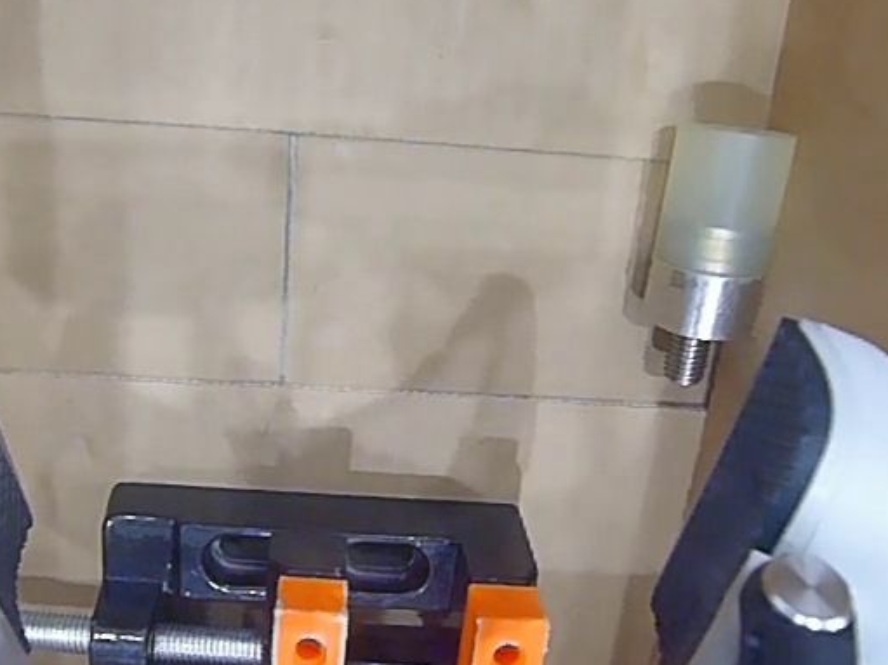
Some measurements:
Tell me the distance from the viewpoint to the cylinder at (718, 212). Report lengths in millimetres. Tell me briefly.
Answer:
The camera is separated from the cylinder at (718, 212) by 183 millimetres.
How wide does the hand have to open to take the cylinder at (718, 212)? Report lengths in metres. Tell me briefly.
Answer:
The estimated width of the cylinder at (718, 212) is 0.024 metres.
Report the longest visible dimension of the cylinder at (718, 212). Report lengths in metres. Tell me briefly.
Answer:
Lengthwise, the cylinder at (718, 212) comes in at around 0.060 metres.
